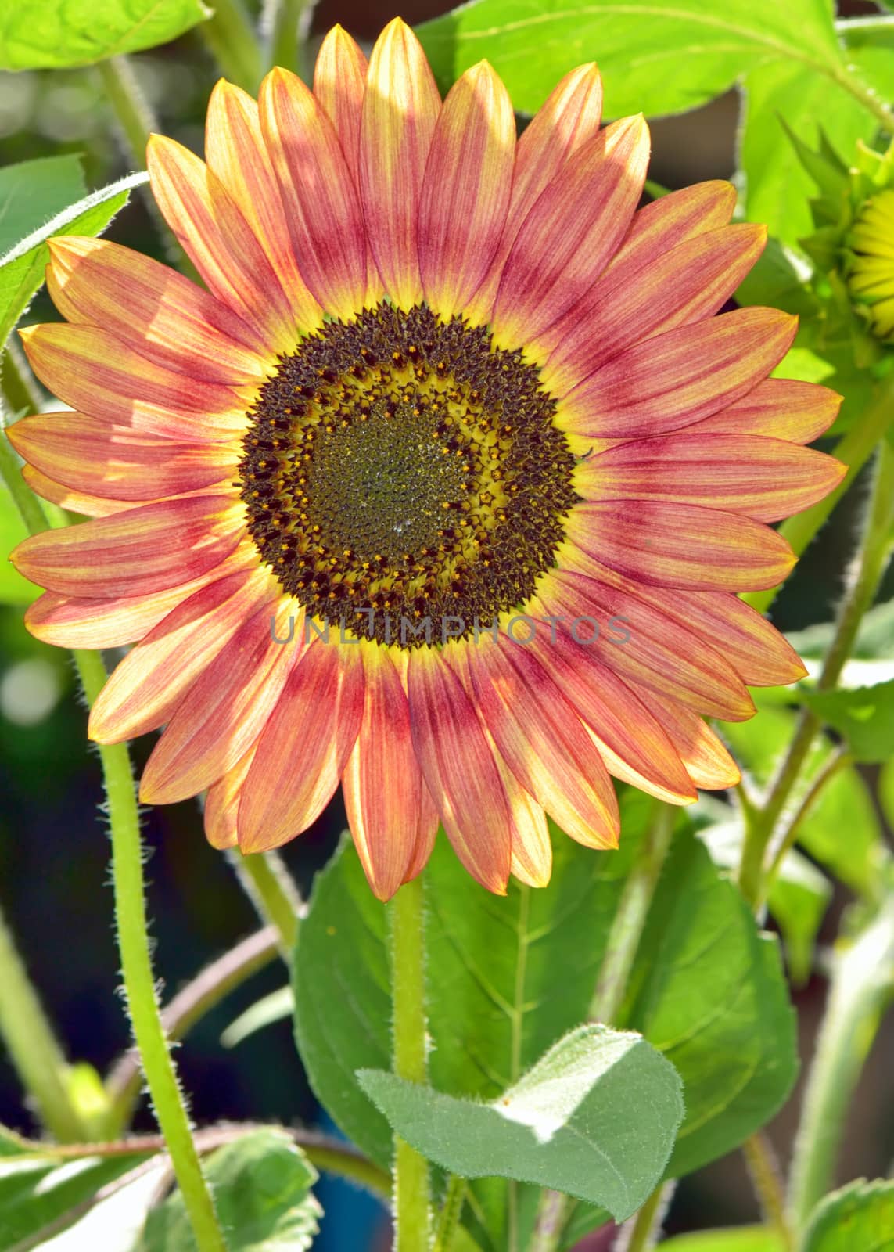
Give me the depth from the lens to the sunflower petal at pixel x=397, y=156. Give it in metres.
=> Looks like 0.338 meters.
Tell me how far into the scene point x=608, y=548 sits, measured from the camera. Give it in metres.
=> It's 0.369 meters away.
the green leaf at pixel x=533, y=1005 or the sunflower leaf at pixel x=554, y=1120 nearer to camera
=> The sunflower leaf is closest.
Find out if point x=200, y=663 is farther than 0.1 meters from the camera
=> yes
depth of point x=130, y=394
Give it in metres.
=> Looks like 0.345 meters.
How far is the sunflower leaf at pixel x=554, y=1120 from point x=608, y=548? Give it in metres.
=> Straight line: 0.100 meters.
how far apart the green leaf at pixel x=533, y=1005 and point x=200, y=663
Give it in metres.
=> Around 0.093 meters.
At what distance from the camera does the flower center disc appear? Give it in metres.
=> Estimated at 0.382 meters.
